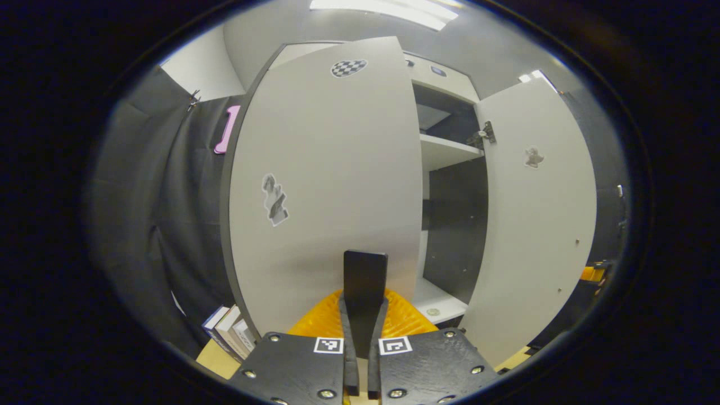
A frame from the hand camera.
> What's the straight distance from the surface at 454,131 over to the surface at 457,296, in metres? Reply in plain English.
The straight-line distance between the surface at 454,131 and the surface at 457,296 is 0.564 metres.
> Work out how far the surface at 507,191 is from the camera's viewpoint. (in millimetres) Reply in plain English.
Looking through the camera, the surface at 507,191 is about 288 millimetres away.
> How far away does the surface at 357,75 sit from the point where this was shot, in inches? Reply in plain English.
The surface at 357,75 is at a depth of 7.8 inches.
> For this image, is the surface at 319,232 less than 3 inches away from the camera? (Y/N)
N.
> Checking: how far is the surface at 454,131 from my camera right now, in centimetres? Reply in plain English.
Relative to the camera, the surface at 454,131 sits at a depth of 44.8 centimetres.
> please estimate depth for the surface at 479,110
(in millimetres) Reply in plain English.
The surface at 479,110 has a depth from the camera of 328 millimetres.
